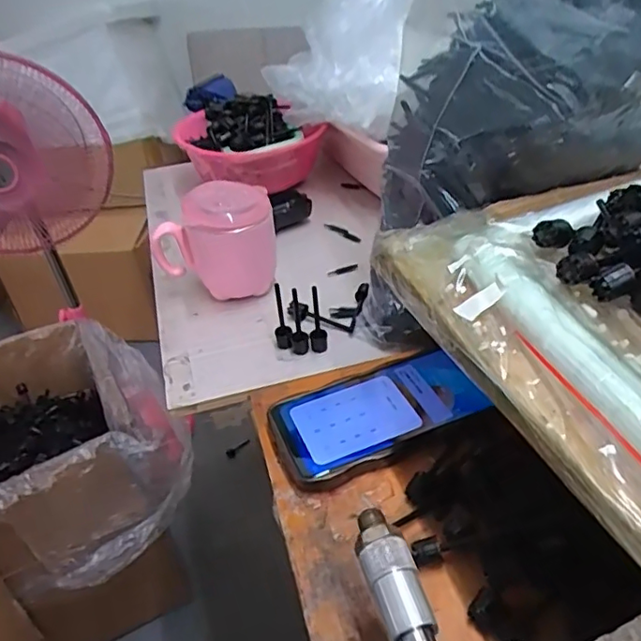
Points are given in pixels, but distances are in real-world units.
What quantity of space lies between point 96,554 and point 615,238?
76.3 cm

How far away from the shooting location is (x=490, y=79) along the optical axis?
0.370m

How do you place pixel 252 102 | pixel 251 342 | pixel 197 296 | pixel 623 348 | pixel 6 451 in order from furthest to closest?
pixel 6 451
pixel 252 102
pixel 197 296
pixel 251 342
pixel 623 348

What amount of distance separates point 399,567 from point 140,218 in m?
1.466

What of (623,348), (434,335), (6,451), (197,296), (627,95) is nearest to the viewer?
(623,348)

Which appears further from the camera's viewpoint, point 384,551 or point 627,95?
point 627,95

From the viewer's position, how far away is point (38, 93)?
864 mm

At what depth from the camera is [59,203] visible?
1073mm

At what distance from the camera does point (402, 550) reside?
0.874 feet

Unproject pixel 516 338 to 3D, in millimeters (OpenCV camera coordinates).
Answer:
(91, 9, 269)

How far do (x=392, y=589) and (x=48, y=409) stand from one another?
2.960 ft

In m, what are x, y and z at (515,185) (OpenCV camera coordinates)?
(0.136, -0.094, 0.401)

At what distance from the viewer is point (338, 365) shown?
47.8 centimetres

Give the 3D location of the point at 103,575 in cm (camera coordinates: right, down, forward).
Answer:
(-29.9, 35.2, 79.6)

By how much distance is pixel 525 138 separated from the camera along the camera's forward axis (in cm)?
37.8

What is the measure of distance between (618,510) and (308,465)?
211 mm

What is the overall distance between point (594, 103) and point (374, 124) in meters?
0.286

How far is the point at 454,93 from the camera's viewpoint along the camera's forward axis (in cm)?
38.1

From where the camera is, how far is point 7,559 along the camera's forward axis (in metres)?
0.789

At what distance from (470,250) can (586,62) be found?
0.155 meters

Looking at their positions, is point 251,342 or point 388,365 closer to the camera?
point 388,365

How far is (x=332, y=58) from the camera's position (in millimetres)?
613

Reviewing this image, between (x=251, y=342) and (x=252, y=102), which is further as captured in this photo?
(x=252, y=102)
